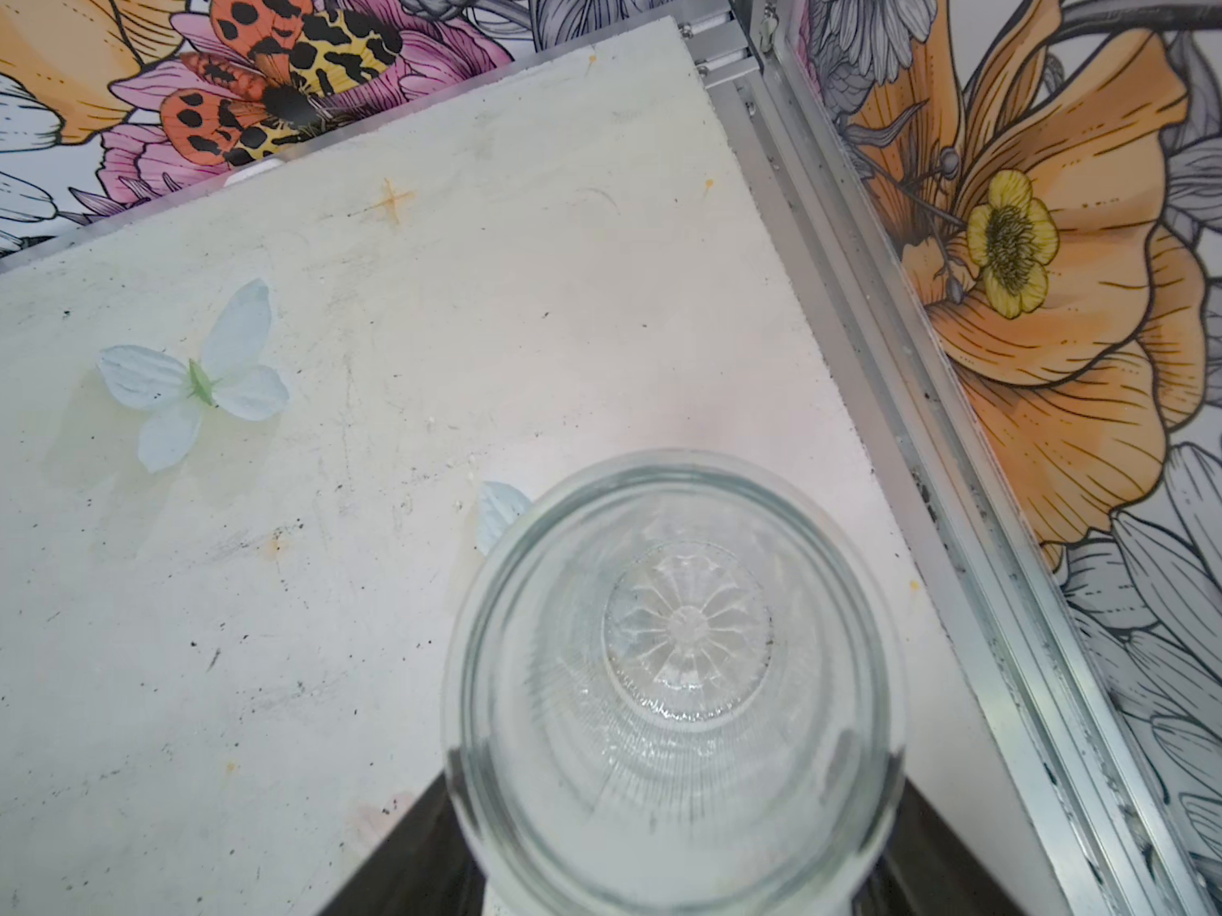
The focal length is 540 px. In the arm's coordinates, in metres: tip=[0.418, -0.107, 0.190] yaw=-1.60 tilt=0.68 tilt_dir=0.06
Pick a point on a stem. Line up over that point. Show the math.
Stem: pixel (1189, 6)
Spot straight below the gripper: (688, 649)
Error right in the image ≈ 0.156 m
Error up in the image ≈ 0.188 m
Image right, in the arm's axes = (cos(yaw), sin(yaw)) = (cos(-1.60), sin(-1.60)) = (-0.029, -1.000)
Image up, in the arm's axes = (-sin(yaw), cos(yaw)) = (1.000, -0.029)
Move = error right × image right + error up × image up = 0.156 × (-0.029, -1.000) + 0.188 × (1.000, -0.029) = (0.183, -0.161) m
Target = tip + move = (0.418, -0.107) + (0.183, -0.161) = (0.601, -0.268) m
Distance to move = √(0.183² + (-0.161)²) = 0.244 m
Lined up before the move (within 0.02 m)? 0.244 ≥ 0.02, so no
